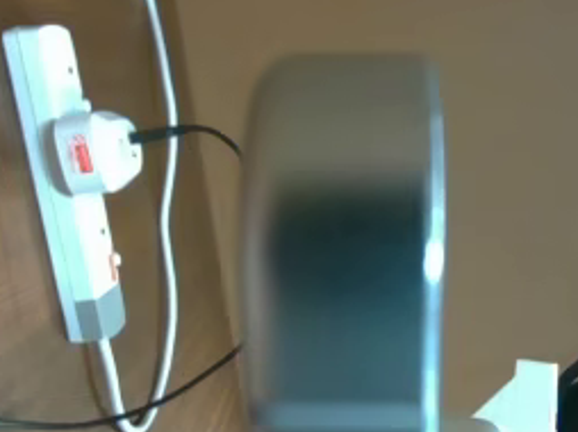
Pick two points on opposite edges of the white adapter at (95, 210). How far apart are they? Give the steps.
Actual size ≈ 20.1 cm
Endpoints: (55, 26), (122, 328)
Size in pixels = √((122 - 55)² + (328 - 26)²) = 309 px
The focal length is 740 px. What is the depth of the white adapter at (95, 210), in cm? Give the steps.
Distance = focal length × actual size / size in pixels = 740 × 20.1 / 309 = 48.1 cm
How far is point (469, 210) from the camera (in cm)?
86.2
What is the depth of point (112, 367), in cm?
52.6
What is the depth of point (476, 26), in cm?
80.2
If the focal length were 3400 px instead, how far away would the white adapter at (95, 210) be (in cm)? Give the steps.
Distance = focal length × actual size / size in pixels = 3400 × 20.1 / 309 = 221.2 cm
